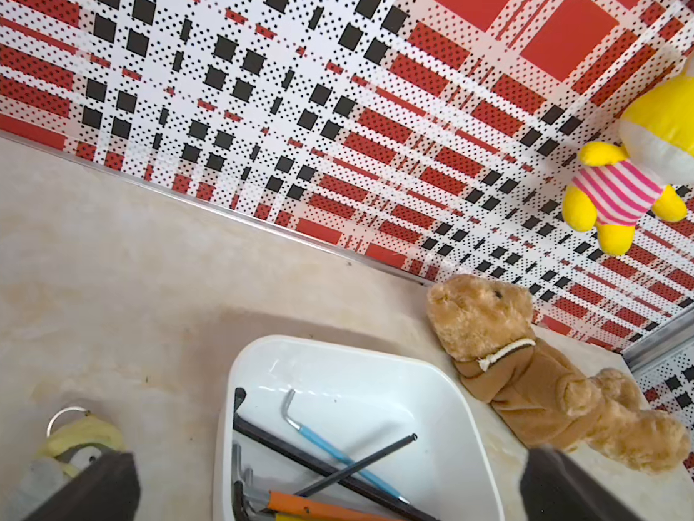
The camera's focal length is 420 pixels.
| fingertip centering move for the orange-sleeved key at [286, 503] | 3cm to the left, 24cm down |
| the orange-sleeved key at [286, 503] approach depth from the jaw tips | 14cm |
